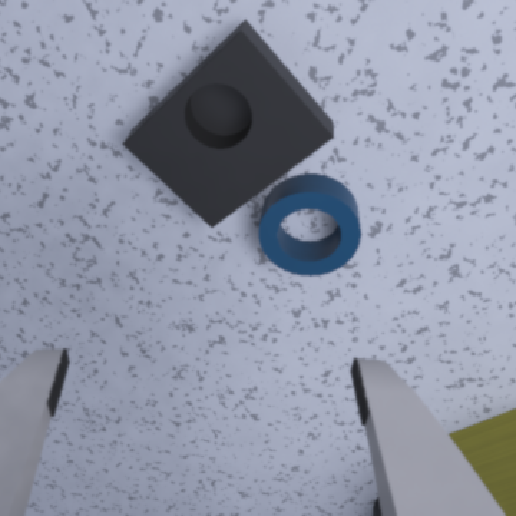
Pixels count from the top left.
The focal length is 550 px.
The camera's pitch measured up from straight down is 37 degrees.
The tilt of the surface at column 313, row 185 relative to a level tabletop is 89 degrees.
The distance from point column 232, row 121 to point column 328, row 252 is 3.3 inches.
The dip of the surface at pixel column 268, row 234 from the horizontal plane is 0 degrees.
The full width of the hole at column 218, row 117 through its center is 1.2 inches.
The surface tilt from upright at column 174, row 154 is 90 degrees.
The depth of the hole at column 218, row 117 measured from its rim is 0.6 inches.
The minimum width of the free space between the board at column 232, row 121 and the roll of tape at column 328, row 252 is 0.3 inches.
